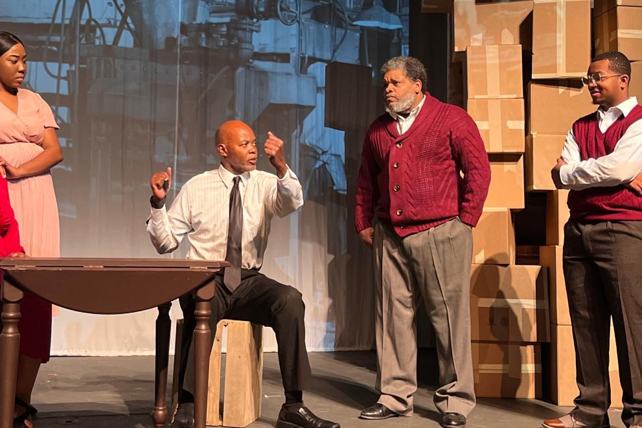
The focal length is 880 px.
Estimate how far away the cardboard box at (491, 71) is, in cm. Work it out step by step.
Opposite edges: (466, 71), (522, 71)
Actual size: about 28.0 cm
Apparent size = 522 - 466 = 56 px
Depth = focal length * actual size / apparent size = 880 * 28.0 / 56 = 440.0 cm
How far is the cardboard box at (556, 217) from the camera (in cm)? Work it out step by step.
Opposite edges: (557, 190), (557, 245)
Actual size: about 27.0 cm
Apparent size = 245 - 190 = 55 px
Depth = focal length * actual size / apparent size = 880 * 27.0 / 55 = 432.0 cm
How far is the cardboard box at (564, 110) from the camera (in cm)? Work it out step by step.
Opposite edges: (527, 107), (596, 107)
Actual size: about 33.9 cm
Apparent size = 596 - 527 = 69 px
Depth = focal length * actual size / apparent size = 880 * 33.9 / 69 = 432.3 cm
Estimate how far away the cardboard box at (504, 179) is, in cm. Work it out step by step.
Opposite edges: (504, 155), (504, 208)
Actual size: about 26.2 cm
Apparent size = 208 - 155 = 53 px
Depth = focal length * actual size / apparent size = 880 * 26.2 / 53 = 435.0 cm
